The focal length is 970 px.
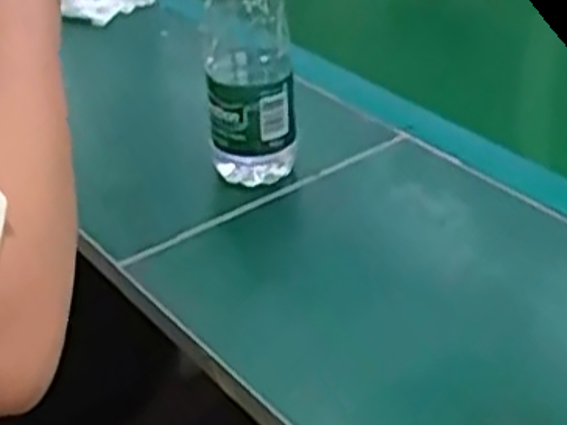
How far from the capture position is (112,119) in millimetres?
1129

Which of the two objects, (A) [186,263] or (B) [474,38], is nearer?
(A) [186,263]

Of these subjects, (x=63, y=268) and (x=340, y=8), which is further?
(x=340, y=8)

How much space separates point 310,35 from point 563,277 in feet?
3.192

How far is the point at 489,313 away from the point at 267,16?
256 millimetres

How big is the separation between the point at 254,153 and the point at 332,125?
0.090m

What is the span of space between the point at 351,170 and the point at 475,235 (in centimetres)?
12.6

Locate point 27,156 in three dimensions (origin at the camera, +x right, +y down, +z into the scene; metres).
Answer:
(-0.117, -0.026, 0.440)

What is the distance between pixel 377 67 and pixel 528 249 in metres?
0.906

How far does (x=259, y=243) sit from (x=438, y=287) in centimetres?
13.4

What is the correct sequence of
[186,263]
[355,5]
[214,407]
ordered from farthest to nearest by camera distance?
[355,5] > [214,407] > [186,263]

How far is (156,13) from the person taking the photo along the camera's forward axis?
1.073 m

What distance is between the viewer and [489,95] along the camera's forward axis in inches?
60.63

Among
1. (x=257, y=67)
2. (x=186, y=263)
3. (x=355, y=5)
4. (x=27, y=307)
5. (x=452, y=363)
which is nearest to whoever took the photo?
(x=27, y=307)

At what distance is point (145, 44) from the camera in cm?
108.9

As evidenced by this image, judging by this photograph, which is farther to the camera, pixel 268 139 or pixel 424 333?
pixel 268 139

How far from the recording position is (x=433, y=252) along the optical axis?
63.1 centimetres

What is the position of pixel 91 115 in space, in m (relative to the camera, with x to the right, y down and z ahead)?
(-0.219, -0.110, 1.101)

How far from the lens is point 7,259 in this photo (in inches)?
15.90

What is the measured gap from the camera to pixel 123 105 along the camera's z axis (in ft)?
3.690

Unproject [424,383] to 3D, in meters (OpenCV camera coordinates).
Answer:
(0.084, 0.103, 0.584)

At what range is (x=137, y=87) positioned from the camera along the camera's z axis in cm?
112.5

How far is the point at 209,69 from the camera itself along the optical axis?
682mm
